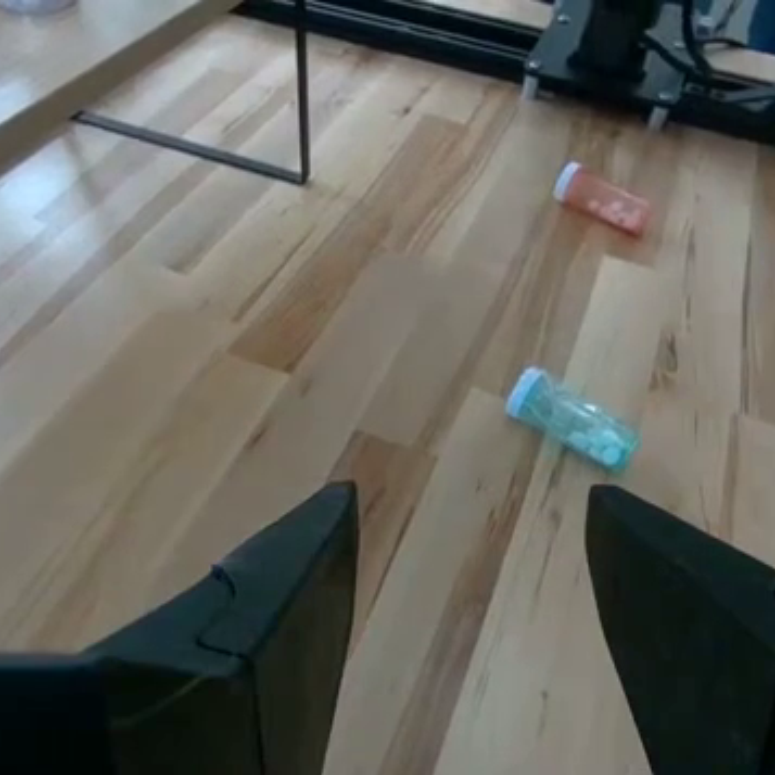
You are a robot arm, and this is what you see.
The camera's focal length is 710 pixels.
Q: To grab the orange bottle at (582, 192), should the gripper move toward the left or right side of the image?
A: Right.
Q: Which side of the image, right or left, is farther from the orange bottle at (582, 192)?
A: Left.
